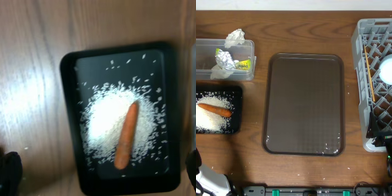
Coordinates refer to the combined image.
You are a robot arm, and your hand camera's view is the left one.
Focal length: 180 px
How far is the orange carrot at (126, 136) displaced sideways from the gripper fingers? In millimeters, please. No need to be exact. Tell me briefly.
44 mm right.

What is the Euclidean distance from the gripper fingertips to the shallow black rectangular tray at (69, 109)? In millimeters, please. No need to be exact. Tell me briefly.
It's 240 mm.

